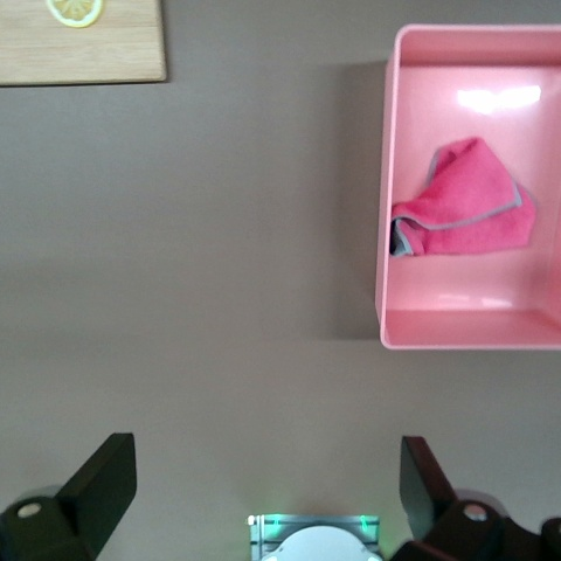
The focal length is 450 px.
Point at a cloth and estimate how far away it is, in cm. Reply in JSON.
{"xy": [471, 209], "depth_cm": 51.8}
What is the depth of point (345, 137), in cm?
53.2
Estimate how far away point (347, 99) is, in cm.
52.1
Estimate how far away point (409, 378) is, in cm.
61.7
